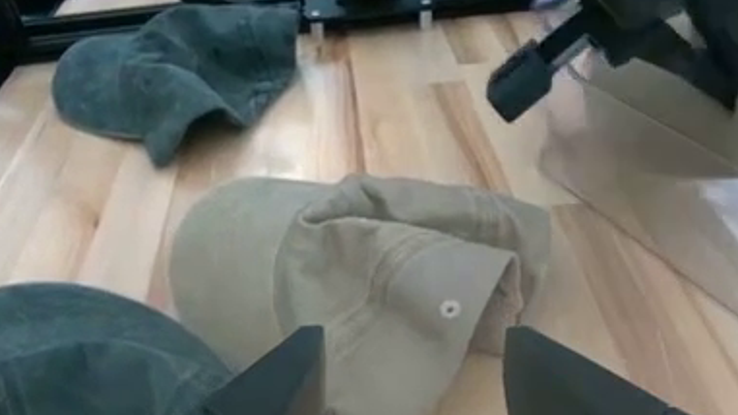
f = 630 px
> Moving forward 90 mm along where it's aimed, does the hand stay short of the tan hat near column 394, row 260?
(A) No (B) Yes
B
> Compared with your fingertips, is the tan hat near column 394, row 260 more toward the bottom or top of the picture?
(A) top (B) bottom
A
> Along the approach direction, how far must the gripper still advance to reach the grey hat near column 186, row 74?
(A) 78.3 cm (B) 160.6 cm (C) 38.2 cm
C
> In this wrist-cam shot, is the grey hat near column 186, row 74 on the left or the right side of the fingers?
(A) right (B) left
B
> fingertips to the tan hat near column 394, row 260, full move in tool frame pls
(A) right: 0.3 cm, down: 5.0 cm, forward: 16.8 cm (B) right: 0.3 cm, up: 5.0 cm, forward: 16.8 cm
A
